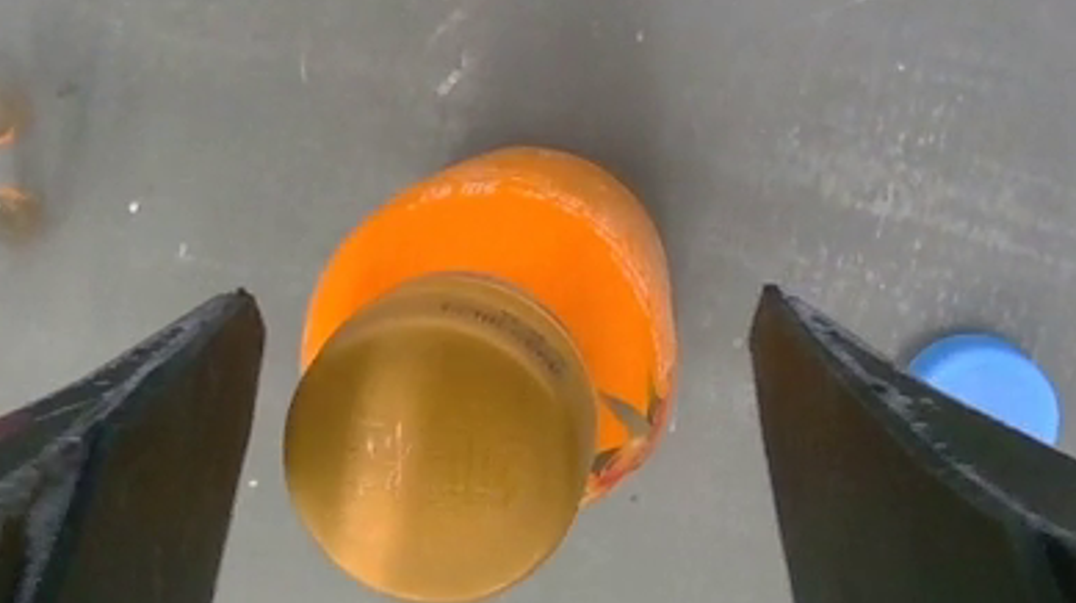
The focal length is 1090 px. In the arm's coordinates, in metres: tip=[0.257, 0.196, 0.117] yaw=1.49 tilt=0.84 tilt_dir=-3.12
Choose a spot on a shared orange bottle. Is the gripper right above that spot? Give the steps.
Shared orange bottle: pixel (488, 347)
Going straight down, the gripper lands at: (506, 316)
Error right in the image ≈ 0.000 m
Error up in the image ≈ -0.001 m
Image right, in the arm's axes = (cos(yaw), sin(yaw)) = (cos(1.49), sin(1.49)) = (0.081, 0.997)
Image up, in the arm's axes = (-sin(yaw), cos(yaw)) = (-0.997, 0.081)
Move = error right · image right + error up · image up = 0.000 · (0.081, 0.997) + (-0.001) · (-0.997, 0.081) = (0.001, 0.000) m
Goal = tip + move = (0.257, 0.196) + (0.001, 0.000) = (0.258, 0.196) m
Length of the move = √(0.001² + 0.000²) = 0.001 m
Lined up (within 0.02 m)? 0.001 < 0.02, so yes
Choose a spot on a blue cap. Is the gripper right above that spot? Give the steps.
Blue cap: pixel (980, 369)
Going straight down, the gripper lands at: (506, 316)
Error right in the image ≈ 0.091 m
Error up in the image ≈ -0.027 m
Image right, in the arm's axes = (cos(yaw), sin(yaw)) = (cos(1.49), sin(1.49)) = (0.081, 0.997)
Image up, in the arm's axes = (-sin(yaw), cos(yaw)) = (-0.997, 0.081)
Move = error right · image right + error up · image up = 0.091 · (0.081, 0.997) + (-0.027) · (-0.997, 0.081) = (0.034, 0.089) m
Goal = tip + move = (0.257, 0.196) + (0.034, 0.089) = (0.291, 0.285) m
Length of the move = √(0.034² + 0.089²) = 0.095 m
Lined up (within 0.02 m)? 0.095 ≥ 0.02, so no
